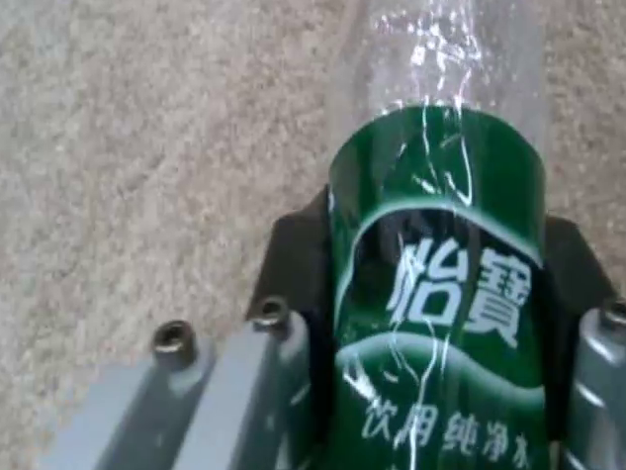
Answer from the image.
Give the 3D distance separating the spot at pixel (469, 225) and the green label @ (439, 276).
10 mm

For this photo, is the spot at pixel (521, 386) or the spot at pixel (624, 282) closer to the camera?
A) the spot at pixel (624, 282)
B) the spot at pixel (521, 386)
B)

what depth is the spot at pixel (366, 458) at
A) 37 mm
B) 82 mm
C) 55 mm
B)

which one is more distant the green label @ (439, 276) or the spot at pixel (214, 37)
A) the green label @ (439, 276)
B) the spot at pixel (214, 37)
B)

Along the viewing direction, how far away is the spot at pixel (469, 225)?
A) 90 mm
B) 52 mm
A)

